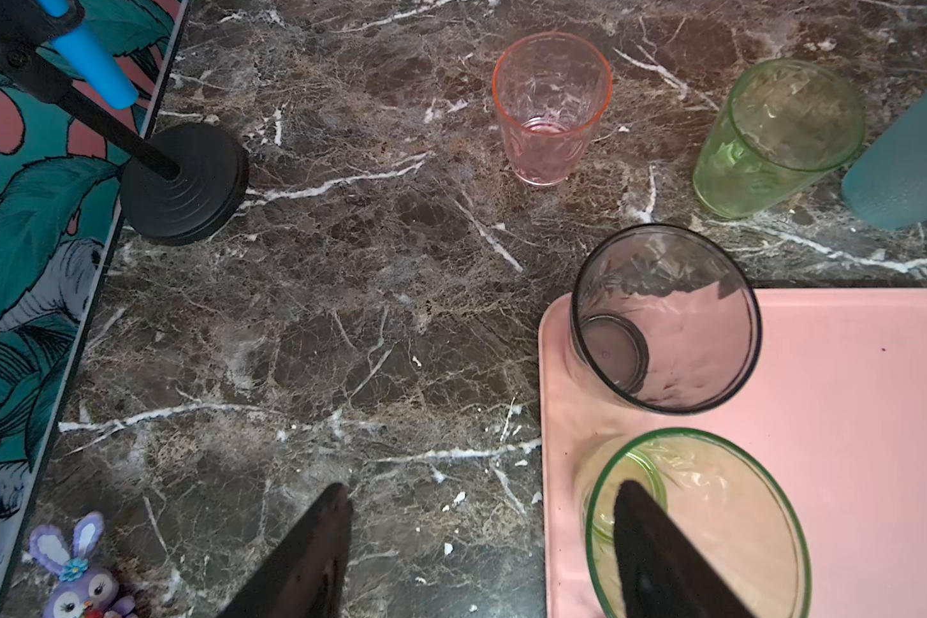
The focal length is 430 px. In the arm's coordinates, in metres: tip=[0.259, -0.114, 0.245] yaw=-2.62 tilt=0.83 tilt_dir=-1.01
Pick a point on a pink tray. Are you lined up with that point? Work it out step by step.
Pink tray: at (917, 409)
Spot straight below the gripper: (489, 458)
Gap right in the image ≈ 0.299 m
Gap up in the image ≈ 0.027 m
Image right, in the arm's axes = (cos(yaw), sin(yaw)) = (cos(-2.62), sin(-2.62)) = (-0.867, -0.498)
Image up, in the arm's axes = (-sin(yaw), cos(yaw)) = (0.498, -0.867)
Move = gap right * image right + gap up * image up = 0.299 * (-0.867, -0.498) + 0.027 * (0.498, -0.867) = (-0.246, -0.172) m
Goal = tip + move = (0.259, -0.114) + (-0.246, -0.172) = (0.013, -0.286) m
Distance to move = sqrt((-0.246)^2 + (-0.172)^2) = 0.300 m
Lined up (within 0.02 m)? 0.300 >= 0.02, so no
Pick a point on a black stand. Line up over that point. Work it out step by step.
Black stand: at (186, 172)
Spot straight below the gripper: (489, 458)
Gap right in the image ≈ -0.268 m
Gap up in the image ≈ 0.224 m
Image right, in the arm's axes = (cos(yaw), sin(yaw)) = (cos(-2.62), sin(-2.62)) = (-0.867, -0.498)
Image up, in the arm's axes = (-sin(yaw), cos(yaw)) = (0.498, -0.867)
Move = gap right * image right + gap up * image up = -0.268 * (-0.867, -0.498) + 0.224 * (0.498, -0.867) = (0.344, -0.061) m
Goal = tip + move = (0.259, -0.114) + (0.344, -0.061) = (0.603, -0.175) m
Distance to move = sqrt(0.344^2 + (-0.061)^2) = 0.349 m
Already lined up (within 0.02 m)? 0.349 >= 0.02, so no
